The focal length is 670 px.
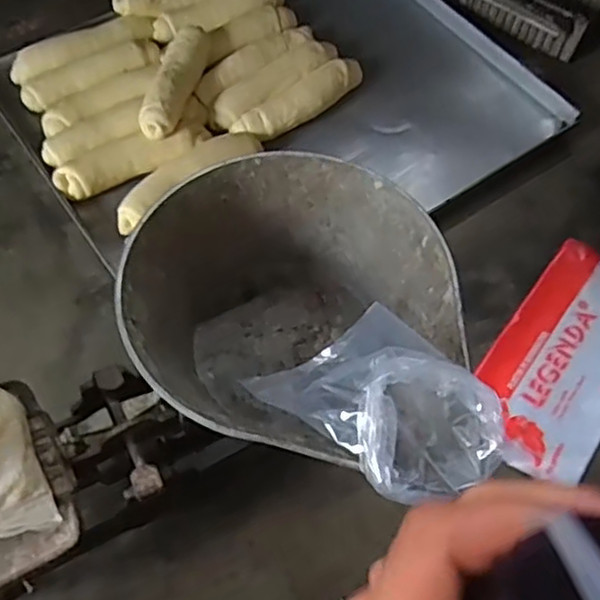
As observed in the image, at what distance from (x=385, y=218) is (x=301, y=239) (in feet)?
0.29

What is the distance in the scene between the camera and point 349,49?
40.46 inches

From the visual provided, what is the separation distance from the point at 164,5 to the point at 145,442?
2.276 ft

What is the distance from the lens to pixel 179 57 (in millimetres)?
914

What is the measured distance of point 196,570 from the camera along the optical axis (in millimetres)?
666

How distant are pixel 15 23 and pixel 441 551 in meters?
1.11

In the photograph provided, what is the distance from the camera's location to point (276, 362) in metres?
0.58

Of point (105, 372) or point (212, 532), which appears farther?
point (212, 532)

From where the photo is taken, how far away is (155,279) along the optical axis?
53.7cm

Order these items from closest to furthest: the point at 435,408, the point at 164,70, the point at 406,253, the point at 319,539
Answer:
the point at 435,408, the point at 406,253, the point at 319,539, the point at 164,70

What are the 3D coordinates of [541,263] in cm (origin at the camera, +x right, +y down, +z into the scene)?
(31.0, -4.7, 85.9)

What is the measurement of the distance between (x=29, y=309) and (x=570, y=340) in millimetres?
645

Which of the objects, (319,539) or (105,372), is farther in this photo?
(319,539)

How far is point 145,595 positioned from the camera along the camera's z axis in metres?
0.66

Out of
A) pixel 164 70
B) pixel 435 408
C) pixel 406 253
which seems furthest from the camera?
pixel 164 70

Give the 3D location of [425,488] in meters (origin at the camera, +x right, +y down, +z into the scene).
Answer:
(0.079, 0.119, 0.420)

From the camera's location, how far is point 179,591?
66.0 cm

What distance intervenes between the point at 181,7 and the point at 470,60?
0.45 metres

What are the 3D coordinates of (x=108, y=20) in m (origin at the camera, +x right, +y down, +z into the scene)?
(-0.284, -0.415, 0.998)

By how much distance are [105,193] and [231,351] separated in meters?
0.41

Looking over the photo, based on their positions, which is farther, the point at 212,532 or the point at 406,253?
the point at 212,532

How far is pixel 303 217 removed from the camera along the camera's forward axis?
1.963ft

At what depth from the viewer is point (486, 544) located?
6.23 inches
